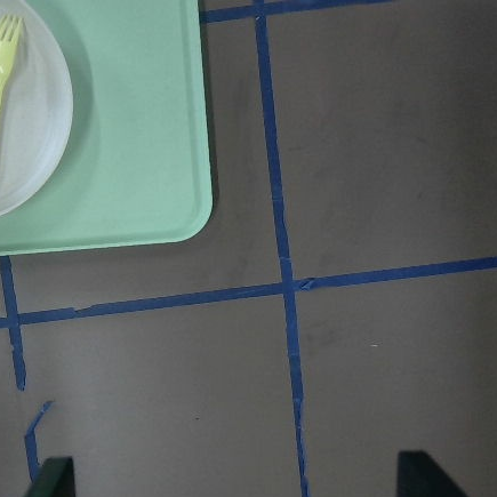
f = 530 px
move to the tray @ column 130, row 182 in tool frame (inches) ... left by 2.7, up by 4.2, forward by 12.2
